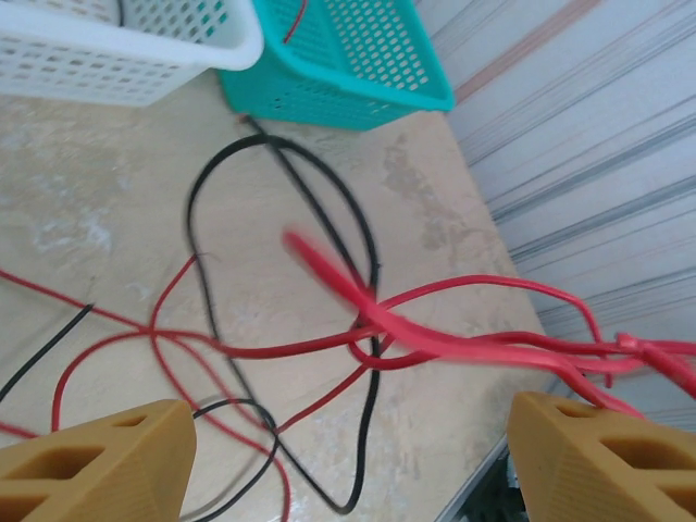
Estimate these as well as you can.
From where the camera sits, does point (117, 194) lie nearer than point (343, 116)? -> Yes.
For this image, is point (245, 488) less than 10 cm away from the camera? -> No.
I want to know how far point (69, 421) is from the camera. Report lengths in centimeters. -> 22.4 cm.
